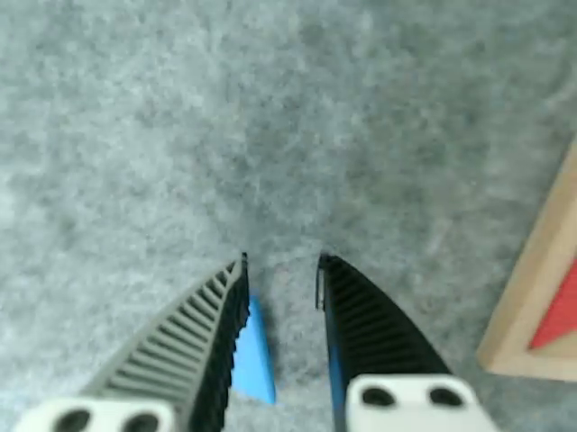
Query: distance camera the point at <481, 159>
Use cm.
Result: 11.6 cm
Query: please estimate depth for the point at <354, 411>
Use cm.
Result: 7.1 cm
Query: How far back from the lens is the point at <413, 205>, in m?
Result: 0.121 m
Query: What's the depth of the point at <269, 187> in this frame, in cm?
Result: 11.7 cm
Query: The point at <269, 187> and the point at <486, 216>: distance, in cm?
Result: 6.6 cm
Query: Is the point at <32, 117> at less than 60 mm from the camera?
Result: No
